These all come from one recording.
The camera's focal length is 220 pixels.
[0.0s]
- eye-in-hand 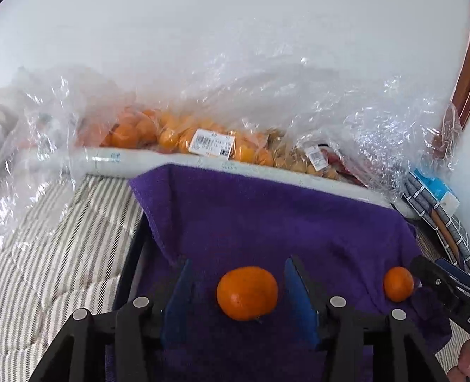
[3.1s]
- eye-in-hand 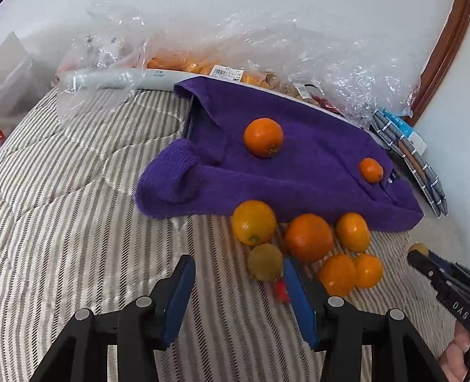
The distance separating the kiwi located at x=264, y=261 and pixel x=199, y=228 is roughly 56 mm.
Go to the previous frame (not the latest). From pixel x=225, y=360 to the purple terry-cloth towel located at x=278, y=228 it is 142 mm.
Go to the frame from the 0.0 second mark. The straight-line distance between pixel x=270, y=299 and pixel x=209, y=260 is 68 mm.
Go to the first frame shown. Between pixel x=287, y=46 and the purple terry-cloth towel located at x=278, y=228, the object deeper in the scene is pixel x=287, y=46.
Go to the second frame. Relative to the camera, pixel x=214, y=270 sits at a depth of 143 mm.
